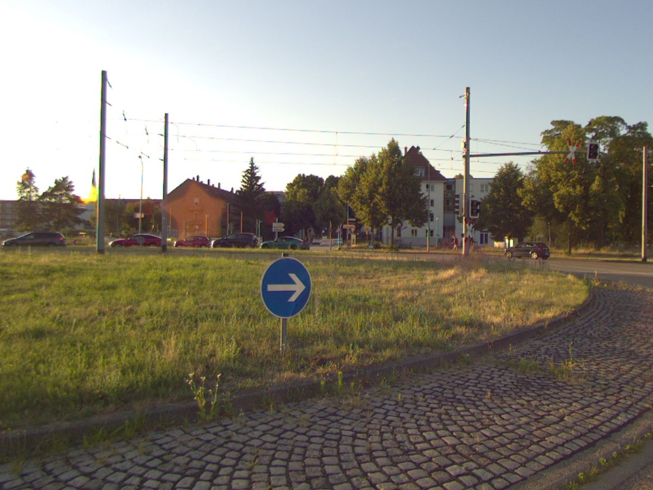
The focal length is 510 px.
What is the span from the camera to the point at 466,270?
1614cm

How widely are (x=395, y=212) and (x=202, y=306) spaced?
50854 millimetres

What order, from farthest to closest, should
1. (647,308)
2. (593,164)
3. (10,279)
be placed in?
(593,164) → (10,279) → (647,308)

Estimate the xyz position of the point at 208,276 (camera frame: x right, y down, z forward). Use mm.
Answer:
(-2496, 632, 11044)

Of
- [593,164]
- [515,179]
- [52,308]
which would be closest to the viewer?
[52,308]

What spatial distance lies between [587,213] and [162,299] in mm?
43897

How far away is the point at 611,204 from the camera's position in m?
47.2

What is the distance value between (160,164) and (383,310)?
29.0m

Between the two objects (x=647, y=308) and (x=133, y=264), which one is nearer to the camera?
(x=647, y=308)

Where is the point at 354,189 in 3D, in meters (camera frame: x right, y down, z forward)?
(3.32, -6.18, 58.81)

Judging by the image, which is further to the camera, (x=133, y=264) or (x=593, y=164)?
(x=593, y=164)

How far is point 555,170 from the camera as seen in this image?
4454 centimetres

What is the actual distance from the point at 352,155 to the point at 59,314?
64544mm

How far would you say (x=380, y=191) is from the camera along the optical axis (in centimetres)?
5574

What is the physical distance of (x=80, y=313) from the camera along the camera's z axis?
686cm

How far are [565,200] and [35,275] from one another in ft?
142

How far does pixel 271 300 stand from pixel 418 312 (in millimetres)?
2956

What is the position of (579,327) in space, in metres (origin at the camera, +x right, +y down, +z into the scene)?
(3.67, 1.15, 7.34)

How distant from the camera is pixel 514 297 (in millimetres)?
9571

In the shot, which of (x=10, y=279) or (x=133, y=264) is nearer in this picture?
(x=10, y=279)

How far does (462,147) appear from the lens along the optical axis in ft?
85.0

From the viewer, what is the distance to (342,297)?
8.60 meters

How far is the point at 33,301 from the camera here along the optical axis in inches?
309
